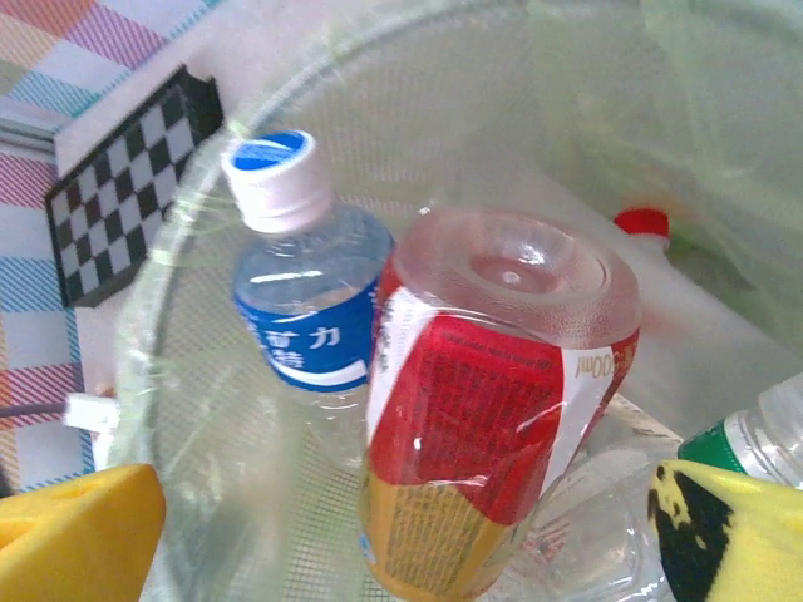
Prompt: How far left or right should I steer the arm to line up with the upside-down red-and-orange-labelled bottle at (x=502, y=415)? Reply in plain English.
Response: 2.5 cm right, approximately.

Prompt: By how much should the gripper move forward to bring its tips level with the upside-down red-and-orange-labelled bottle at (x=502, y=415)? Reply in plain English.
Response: 3.1 cm along the approach axis.

